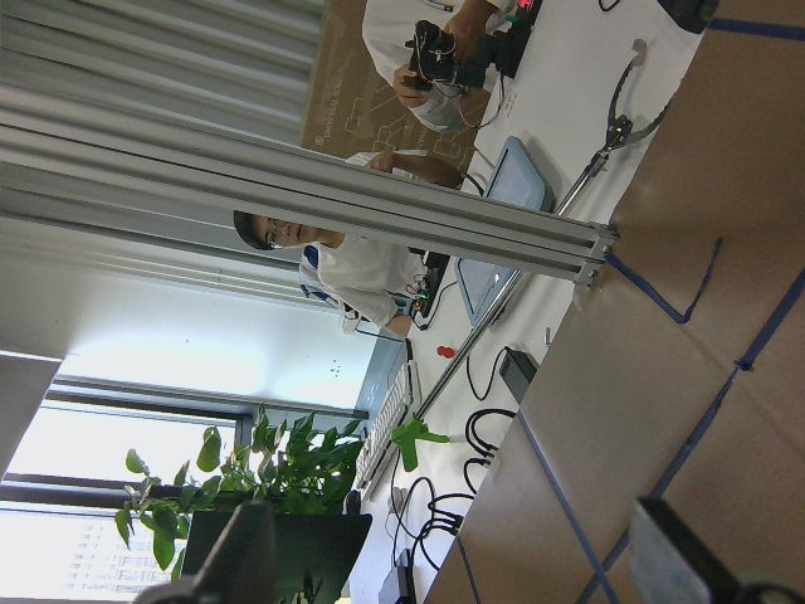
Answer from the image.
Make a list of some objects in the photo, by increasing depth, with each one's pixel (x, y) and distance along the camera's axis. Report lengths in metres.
- grabber reacher tool: [620, 134], 0.746 m
- black power adapter: [517, 370], 0.869 m
- green plastic part: [405, 436], 1.094 m
- white keyboard: [404, 397], 1.339 m

